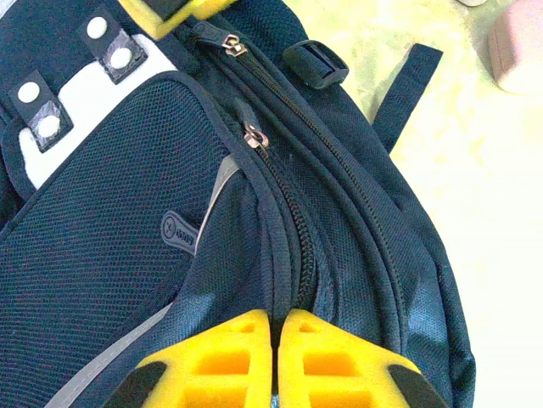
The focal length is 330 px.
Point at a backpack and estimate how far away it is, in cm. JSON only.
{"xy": [208, 183], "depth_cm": 14.1}
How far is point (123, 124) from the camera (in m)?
0.167
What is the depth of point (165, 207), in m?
0.152
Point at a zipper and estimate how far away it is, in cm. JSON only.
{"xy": [259, 142], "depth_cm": 12.8}
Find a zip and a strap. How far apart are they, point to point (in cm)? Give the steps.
Zip: at (202, 29), depth ≈ 17.5 cm
Strap: at (405, 91), depth ≈ 25.9 cm
Difference across the image ≈ 14.2 cm
Depth difference = 25.9 - 17.5 = 8.4 cm
Total distance = √(difference across the image² + depth difference²) = √(14.2² + 8.4²) = 16.5 cm
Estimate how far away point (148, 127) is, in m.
0.162
